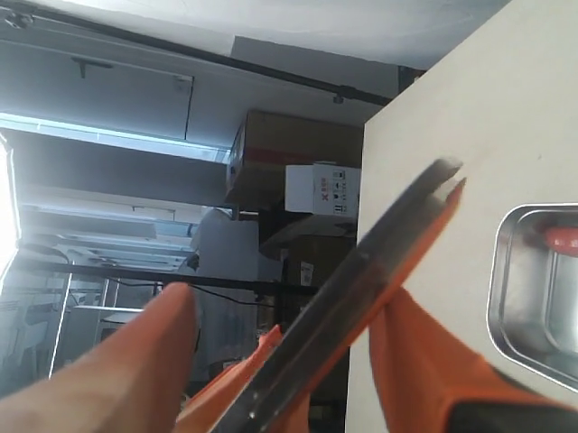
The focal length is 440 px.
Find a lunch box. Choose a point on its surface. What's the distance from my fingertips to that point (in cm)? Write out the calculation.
Where the fingertips would meet: pixel (285, 316), depth ~ 12.0 cm
Lunch box: pixel (506, 308), depth ~ 45.7 cm
Forward = object depth - fingertip depth = 45.7 - 12.0 = 33.7 cm
Right of the fingertips ~ 22.3 cm
Down from the fingertips ~ 8.0 cm
Straight-line distance = sqrt(forward**2 + right**2 + down**2) = sqrt(33.7**2 + 22.3**2 + 8.0**2) = 41.2 cm
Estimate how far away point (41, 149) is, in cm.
255.5
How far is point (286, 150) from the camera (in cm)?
198.9
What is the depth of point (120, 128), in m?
2.387
